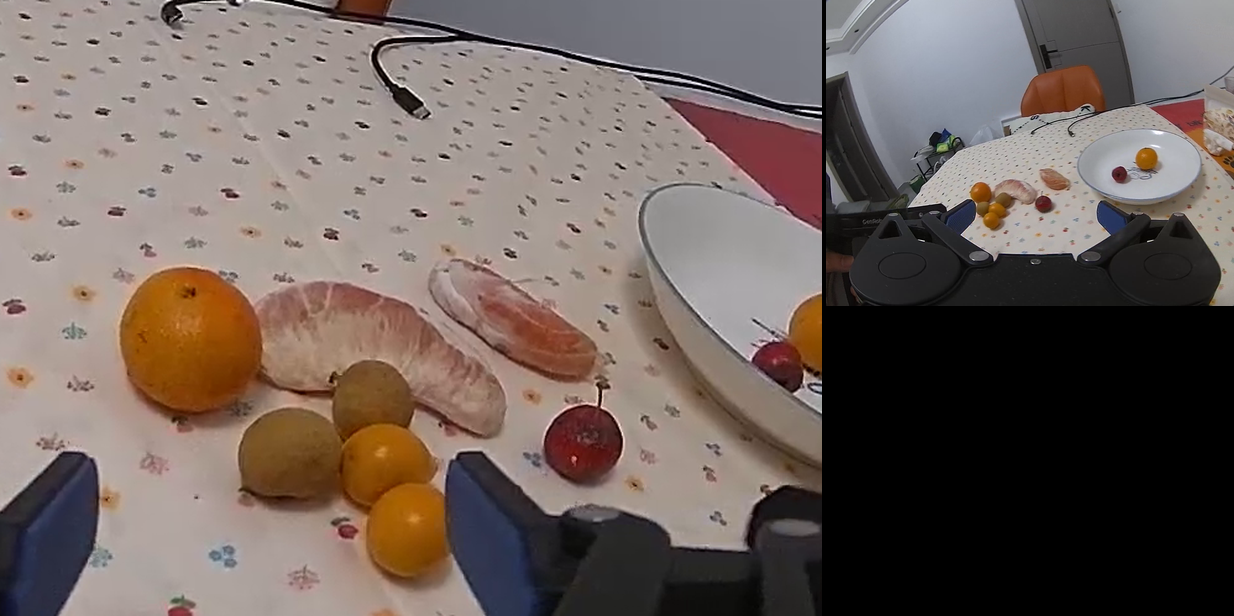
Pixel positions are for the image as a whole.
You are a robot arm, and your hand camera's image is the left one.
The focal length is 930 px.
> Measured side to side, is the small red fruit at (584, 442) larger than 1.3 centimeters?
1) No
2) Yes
2
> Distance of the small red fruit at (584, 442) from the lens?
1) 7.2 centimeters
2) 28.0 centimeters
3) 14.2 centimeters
2
